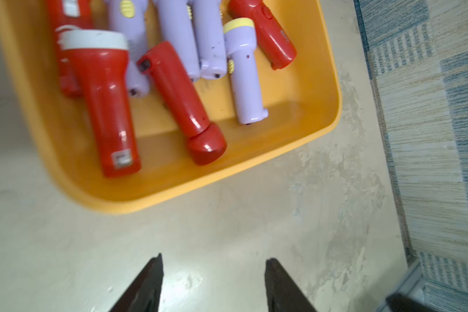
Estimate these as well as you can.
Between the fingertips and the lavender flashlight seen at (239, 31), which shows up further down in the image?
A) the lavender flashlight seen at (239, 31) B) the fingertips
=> B
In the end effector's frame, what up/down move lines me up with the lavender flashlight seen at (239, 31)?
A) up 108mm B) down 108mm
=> A
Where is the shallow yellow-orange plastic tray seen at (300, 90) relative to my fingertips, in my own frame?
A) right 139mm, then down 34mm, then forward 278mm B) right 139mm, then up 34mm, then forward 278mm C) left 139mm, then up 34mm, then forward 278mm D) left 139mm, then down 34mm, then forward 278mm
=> B
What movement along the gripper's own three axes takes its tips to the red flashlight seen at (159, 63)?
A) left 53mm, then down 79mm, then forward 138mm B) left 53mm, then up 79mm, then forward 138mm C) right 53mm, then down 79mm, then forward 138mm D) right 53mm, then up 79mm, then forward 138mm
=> B
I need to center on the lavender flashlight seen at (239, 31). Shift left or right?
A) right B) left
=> A
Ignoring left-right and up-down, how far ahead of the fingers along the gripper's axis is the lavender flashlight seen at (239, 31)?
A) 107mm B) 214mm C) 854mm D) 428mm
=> B
